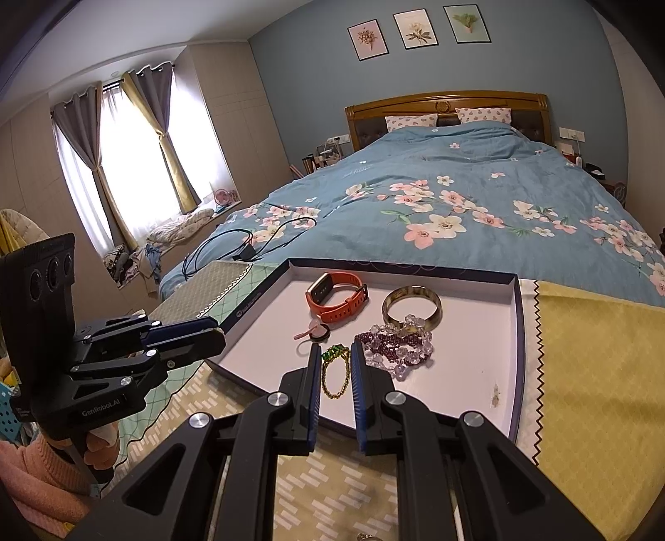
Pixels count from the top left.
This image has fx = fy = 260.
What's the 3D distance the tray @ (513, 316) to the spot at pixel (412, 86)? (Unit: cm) approx. 225.8cm
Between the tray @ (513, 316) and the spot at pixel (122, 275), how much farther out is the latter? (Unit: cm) approx. 132.1cm
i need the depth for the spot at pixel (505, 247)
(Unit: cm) approx. 40.8cm
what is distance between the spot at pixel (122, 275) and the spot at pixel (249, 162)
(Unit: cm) approx. 166.3cm
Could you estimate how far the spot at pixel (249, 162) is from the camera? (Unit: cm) approx. 232.4cm
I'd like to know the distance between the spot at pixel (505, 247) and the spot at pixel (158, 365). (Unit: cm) approx. 53.5cm
